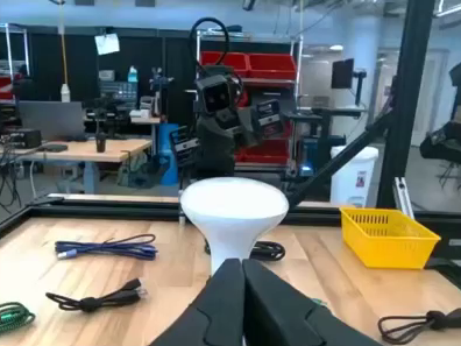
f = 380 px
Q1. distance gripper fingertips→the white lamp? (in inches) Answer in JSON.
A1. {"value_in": 7.8}

